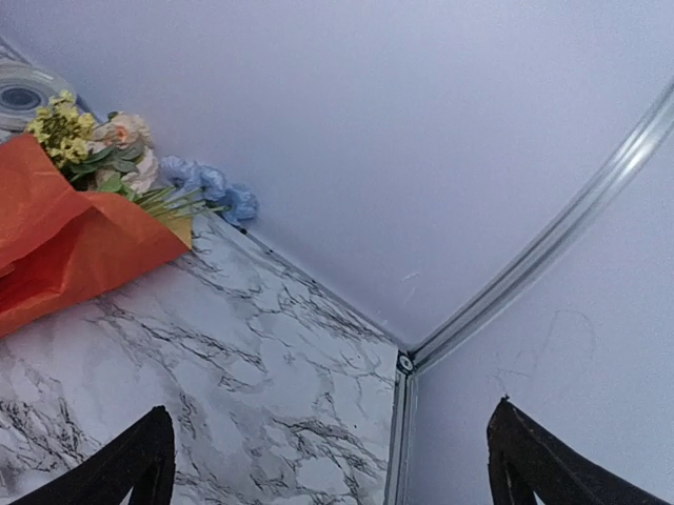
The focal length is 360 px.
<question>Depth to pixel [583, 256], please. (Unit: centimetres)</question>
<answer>38.4</answer>
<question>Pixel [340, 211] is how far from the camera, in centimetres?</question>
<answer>49.7</answer>
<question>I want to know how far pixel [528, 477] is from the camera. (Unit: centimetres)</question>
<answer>7.1</answer>
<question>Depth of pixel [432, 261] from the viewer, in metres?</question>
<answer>0.502</answer>
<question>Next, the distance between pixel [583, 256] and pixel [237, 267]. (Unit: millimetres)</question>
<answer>443</answer>
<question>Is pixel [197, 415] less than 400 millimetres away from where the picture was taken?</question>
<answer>Yes.</answer>
